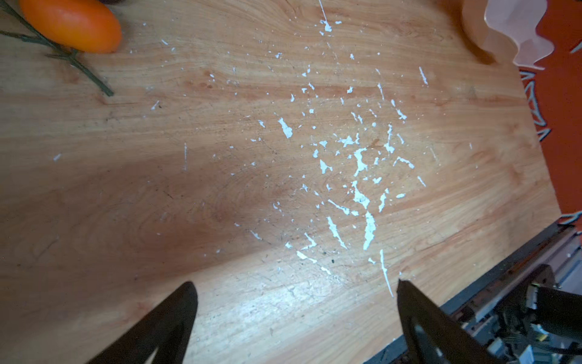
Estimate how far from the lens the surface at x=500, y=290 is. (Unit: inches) Maybe 12.7 in.
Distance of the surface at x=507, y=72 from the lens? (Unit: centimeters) The depth is 45.3 cm.
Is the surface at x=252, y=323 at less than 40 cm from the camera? yep
